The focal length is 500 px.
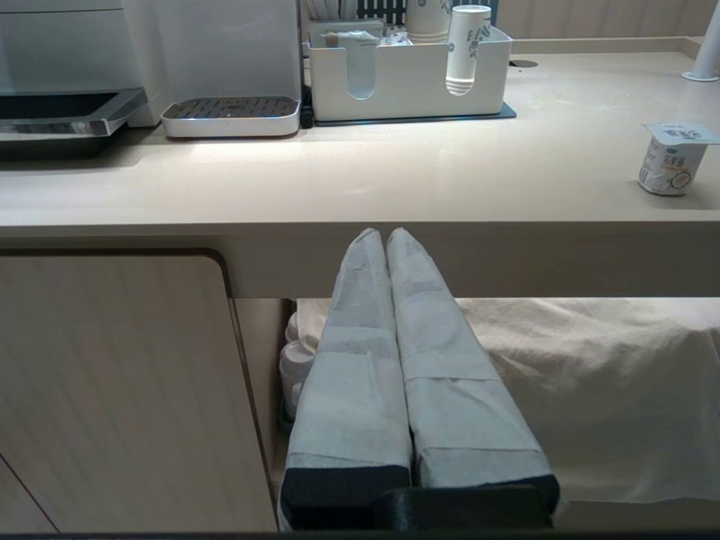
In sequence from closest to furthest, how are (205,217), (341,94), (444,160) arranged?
(205,217), (444,160), (341,94)

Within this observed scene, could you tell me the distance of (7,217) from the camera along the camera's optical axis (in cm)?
51.3

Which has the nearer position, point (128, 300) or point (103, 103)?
point (128, 300)

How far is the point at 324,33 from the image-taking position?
0.68 m

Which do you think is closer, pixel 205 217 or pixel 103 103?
pixel 205 217

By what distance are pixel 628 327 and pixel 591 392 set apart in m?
0.12

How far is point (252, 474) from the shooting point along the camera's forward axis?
0.76 meters

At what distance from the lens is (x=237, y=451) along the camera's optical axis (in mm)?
726

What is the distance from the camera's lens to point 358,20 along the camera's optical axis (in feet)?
2.29

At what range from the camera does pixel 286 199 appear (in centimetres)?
54.1

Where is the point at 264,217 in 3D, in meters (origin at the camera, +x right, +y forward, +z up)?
(-0.098, 0.508, 0.053)

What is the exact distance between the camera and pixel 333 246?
0.52m

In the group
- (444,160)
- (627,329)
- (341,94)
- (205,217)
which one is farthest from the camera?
(627,329)

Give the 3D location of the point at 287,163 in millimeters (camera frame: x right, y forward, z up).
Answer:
(-91, 618, 131)

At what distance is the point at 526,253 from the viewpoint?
0.52m

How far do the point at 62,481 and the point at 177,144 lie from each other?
1.865 ft

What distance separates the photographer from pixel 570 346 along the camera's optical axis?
0.80m

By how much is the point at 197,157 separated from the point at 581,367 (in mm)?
643

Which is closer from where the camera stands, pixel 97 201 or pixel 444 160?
pixel 97 201

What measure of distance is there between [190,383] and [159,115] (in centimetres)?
38.3

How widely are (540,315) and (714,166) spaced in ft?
1.07

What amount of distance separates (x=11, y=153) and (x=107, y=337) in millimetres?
275

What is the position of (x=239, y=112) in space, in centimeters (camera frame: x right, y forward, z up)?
(-16.8, 69.1, 21.9)
